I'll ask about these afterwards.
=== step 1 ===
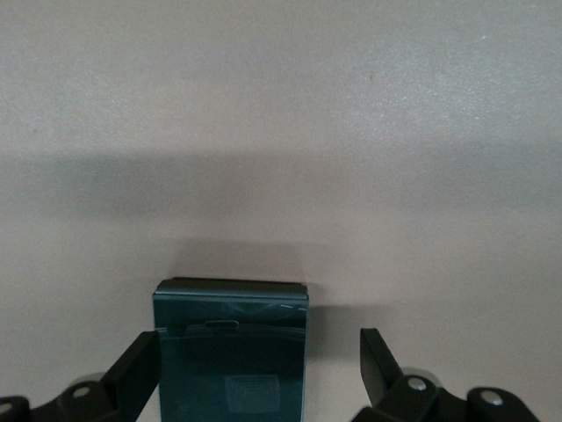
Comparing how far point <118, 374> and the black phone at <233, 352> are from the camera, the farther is the black phone at <233, 352>.
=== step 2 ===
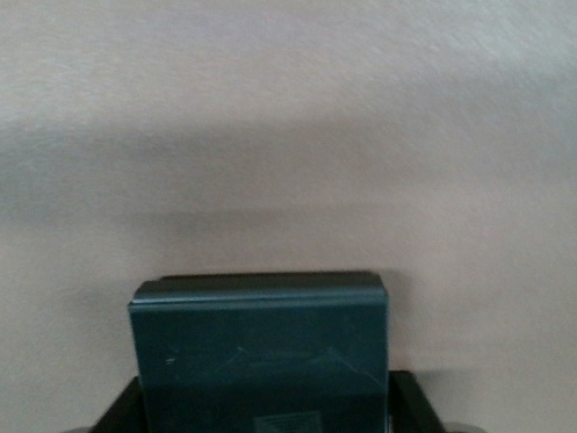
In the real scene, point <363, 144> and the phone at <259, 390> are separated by 7.4 centimeters, point to point.
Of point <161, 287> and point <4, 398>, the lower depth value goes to point <161, 287>.
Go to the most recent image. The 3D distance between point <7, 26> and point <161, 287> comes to 8.0 centimeters.
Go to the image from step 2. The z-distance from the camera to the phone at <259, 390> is 12.4 centimeters.
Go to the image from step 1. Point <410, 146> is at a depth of 14.8 centimeters.
